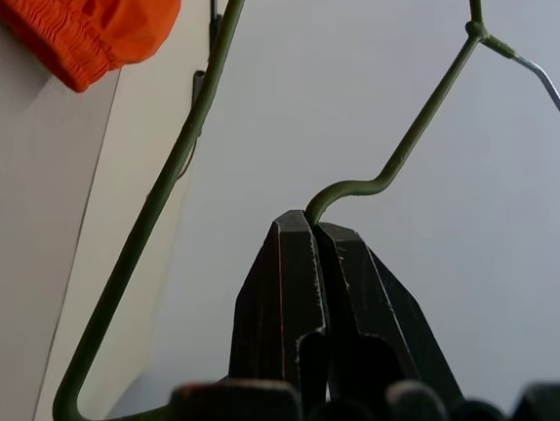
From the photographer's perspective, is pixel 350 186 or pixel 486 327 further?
pixel 486 327

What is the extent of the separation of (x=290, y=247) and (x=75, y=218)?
31.1 centimetres

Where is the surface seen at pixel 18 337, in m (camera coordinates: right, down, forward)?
(-0.194, 0.094, 0.286)

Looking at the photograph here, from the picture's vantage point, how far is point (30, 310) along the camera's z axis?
0.293m

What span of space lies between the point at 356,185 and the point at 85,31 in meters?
0.182

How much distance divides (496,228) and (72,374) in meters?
0.694

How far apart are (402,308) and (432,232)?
2.072ft

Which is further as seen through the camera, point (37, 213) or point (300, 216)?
point (37, 213)

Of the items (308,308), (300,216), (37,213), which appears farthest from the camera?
(37,213)

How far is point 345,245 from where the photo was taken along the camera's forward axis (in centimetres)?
7.4

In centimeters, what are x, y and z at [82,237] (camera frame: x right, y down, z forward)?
(-17.6, 2.4, 34.4)

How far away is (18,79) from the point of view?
227mm

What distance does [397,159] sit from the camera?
0.413 feet

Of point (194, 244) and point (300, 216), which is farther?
point (194, 244)

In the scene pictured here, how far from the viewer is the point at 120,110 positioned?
13.91 inches

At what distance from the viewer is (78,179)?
318 millimetres

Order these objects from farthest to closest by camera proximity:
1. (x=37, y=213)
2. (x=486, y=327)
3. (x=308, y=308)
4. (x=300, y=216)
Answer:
(x=486, y=327) > (x=37, y=213) > (x=300, y=216) > (x=308, y=308)

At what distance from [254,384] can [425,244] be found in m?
0.649

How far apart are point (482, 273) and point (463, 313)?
0.074 m

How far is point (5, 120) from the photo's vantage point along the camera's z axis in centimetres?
22.3

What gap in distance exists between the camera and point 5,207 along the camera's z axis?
239 mm

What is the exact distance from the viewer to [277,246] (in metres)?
0.073

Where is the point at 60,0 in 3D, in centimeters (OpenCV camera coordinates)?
(-11.1, -10.6, 19.1)
